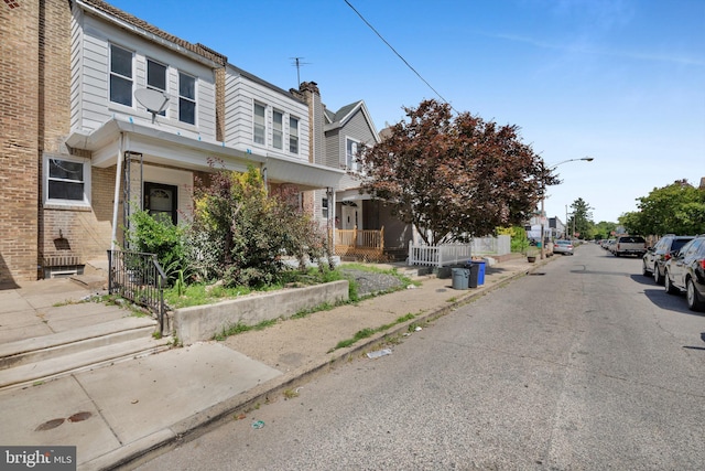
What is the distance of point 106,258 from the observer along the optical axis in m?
9.62

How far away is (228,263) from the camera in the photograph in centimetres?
682

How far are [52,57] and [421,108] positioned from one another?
474 inches

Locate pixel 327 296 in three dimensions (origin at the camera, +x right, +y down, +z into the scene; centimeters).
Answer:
(-55, 133, 763)

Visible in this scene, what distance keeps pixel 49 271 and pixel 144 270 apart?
488 cm

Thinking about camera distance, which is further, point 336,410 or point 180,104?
point 180,104

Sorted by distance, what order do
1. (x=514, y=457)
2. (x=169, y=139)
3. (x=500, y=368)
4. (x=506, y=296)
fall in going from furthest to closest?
(x=506, y=296) → (x=169, y=139) → (x=500, y=368) → (x=514, y=457)

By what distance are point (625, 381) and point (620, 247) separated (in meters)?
36.4

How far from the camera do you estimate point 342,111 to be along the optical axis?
21125mm

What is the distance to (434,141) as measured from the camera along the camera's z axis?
1273cm

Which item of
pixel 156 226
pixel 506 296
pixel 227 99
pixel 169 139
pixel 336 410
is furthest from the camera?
pixel 227 99

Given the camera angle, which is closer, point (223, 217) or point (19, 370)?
point (19, 370)

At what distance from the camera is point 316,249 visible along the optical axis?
299 inches

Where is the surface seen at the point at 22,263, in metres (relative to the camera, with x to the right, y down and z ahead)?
(-7.75, 0.65, 8.14)

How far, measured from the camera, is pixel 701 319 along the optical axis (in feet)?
24.3

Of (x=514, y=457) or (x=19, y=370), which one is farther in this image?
(x=19, y=370)

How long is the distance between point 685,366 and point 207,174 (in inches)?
479

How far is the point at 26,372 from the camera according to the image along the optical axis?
383 centimetres

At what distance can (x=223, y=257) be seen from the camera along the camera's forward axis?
6.93 metres

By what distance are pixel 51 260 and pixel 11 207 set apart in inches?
58.1

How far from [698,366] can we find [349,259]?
13125mm

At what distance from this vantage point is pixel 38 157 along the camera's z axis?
8.58m

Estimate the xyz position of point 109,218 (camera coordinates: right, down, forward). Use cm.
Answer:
(-687, -47, 980)
